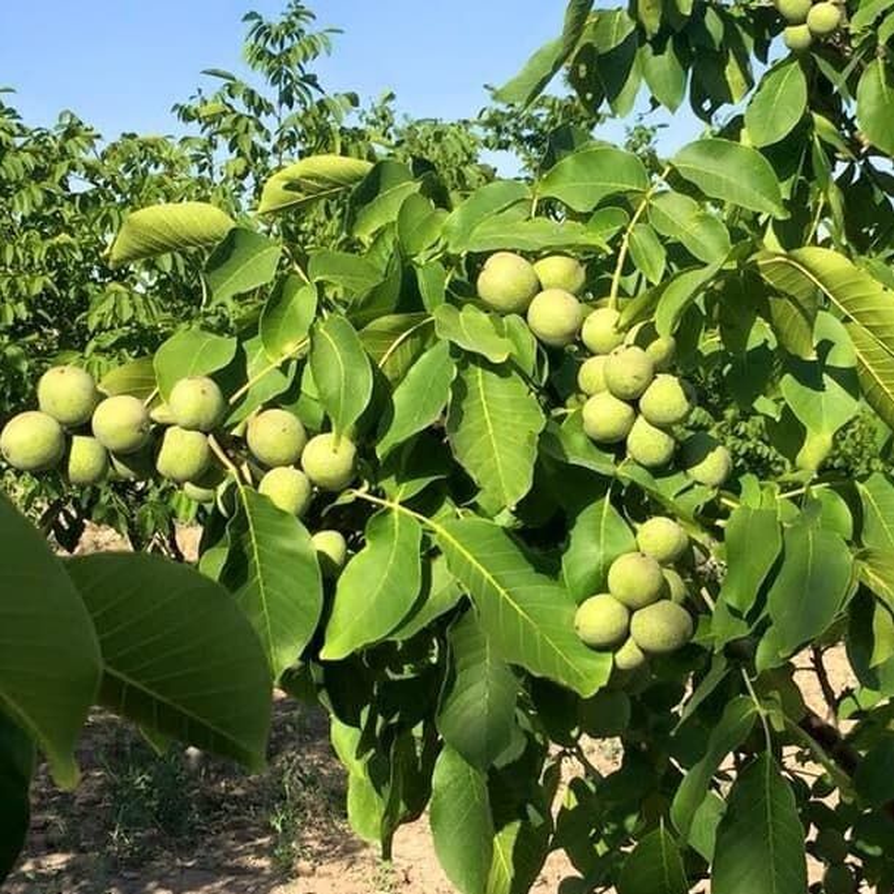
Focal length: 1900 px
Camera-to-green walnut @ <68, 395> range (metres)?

Close to 1.36 m.

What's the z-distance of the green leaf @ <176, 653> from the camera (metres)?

About 0.85 m.

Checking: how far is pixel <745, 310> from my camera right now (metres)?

Estimated at 1.42 m.

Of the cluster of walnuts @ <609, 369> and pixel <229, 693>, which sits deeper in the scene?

The cluster of walnuts @ <609, 369>, I'd say.

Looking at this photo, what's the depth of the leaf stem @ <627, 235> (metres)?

Approximately 1.44 m.

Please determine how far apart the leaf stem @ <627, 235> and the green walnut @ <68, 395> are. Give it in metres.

0.43 m or so.

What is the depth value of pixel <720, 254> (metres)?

About 1.40 m.

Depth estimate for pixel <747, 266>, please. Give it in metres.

I'd say 1.39 m.

